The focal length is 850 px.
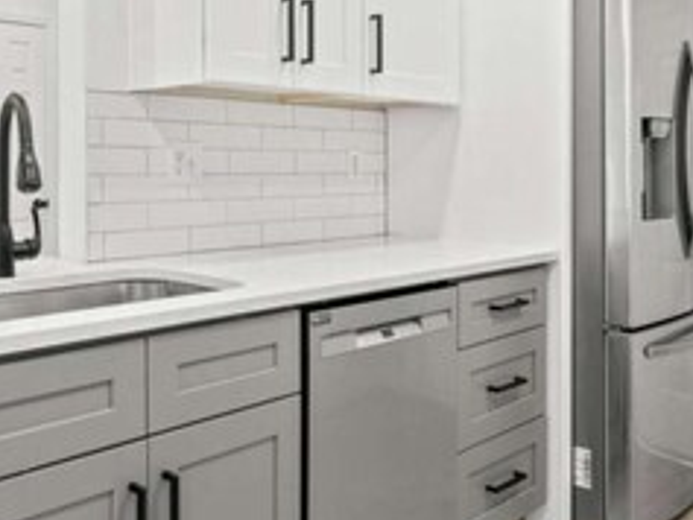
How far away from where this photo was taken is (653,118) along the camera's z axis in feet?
9.04

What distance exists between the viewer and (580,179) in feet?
9.04

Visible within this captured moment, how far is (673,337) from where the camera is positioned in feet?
9.67

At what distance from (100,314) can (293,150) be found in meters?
1.48

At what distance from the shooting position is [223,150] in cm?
259

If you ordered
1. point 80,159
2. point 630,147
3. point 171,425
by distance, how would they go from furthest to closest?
point 630,147
point 80,159
point 171,425

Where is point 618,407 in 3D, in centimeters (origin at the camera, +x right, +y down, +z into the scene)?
(79, 43, 274)

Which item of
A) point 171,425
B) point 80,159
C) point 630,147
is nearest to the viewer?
point 171,425

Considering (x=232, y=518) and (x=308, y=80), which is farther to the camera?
(x=308, y=80)

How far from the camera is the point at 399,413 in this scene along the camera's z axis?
7.03 ft

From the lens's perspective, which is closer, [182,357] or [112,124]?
[182,357]

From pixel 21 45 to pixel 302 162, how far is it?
126 inches

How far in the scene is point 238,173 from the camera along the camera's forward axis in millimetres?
2649

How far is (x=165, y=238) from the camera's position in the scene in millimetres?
2420

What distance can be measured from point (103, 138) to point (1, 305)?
582 millimetres

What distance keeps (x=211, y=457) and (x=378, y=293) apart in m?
0.62

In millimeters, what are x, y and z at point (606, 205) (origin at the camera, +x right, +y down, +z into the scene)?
(765, -174, 2704)

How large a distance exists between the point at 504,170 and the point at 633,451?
36.9 inches

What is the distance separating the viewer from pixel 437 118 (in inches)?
121

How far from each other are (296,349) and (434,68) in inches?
53.1

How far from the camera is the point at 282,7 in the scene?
7.50 ft

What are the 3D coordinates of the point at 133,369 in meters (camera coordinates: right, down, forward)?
(-0.39, 0.19, 1.50)
